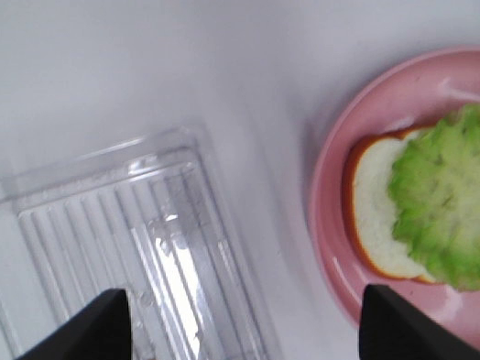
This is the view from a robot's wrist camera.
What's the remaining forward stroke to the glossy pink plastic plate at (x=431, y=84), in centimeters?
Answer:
19.7 centimeters
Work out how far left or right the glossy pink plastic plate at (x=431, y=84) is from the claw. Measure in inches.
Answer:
right by 4.9 inches
